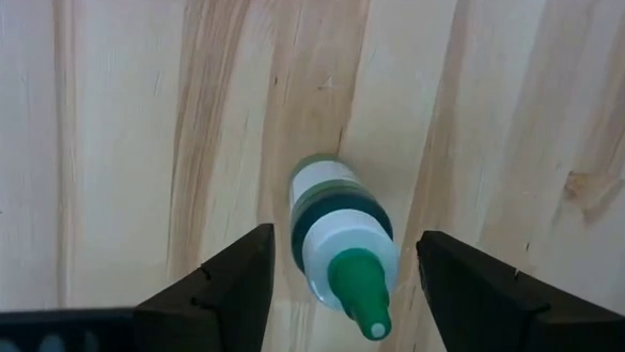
how far is the green-capped bottle at (343, 226) from pixel (428, 177) in real life
A: 111 mm B: 231 mm

A

Could you estimate how far the green-capped bottle at (343, 226) is from the camera?
A: 97 mm B: 140 mm C: 68 mm D: 200 mm

A

Which one is closer to the lens, pixel (52, 80) or pixel (587, 187), in this image?
A: pixel (587, 187) B: pixel (52, 80)

B

Do you think pixel (479, 319) or pixel (428, 177) is closer to the camera?
A: pixel (479, 319) B: pixel (428, 177)

A

Can you measure pixel (52, 80) to pixel (189, 265)?
A: 55 mm B: 27 mm C: 13 mm D: 113 mm

D

Where along the depth axis is pixel (331, 338), counting from the camera?
A: 212 mm B: 302 mm C: 432 mm D: 148 mm

A

